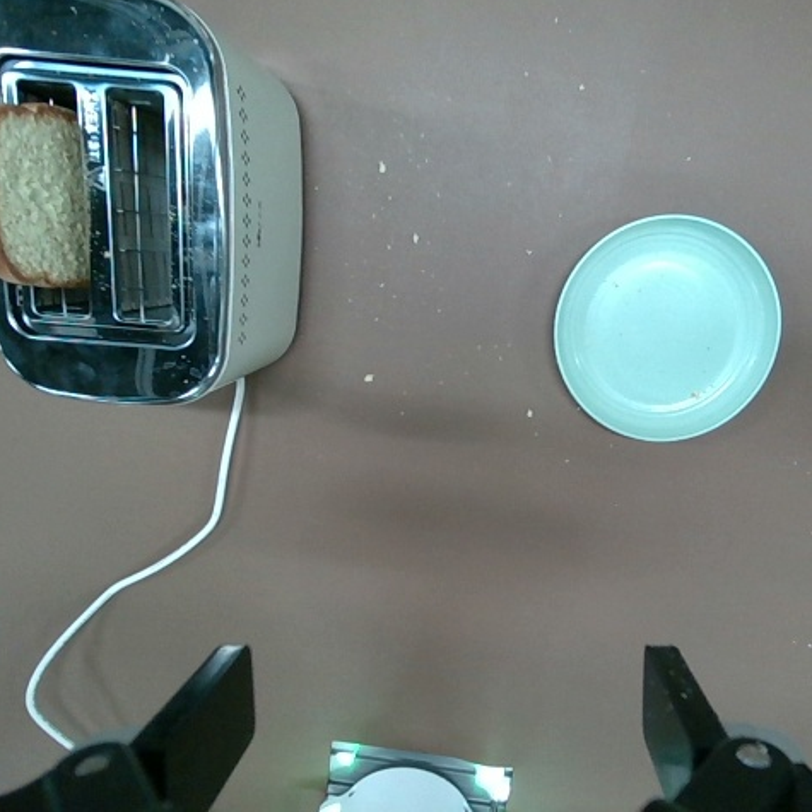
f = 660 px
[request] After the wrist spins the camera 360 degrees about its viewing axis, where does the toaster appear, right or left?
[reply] Left.
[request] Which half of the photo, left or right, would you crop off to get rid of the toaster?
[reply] Left.
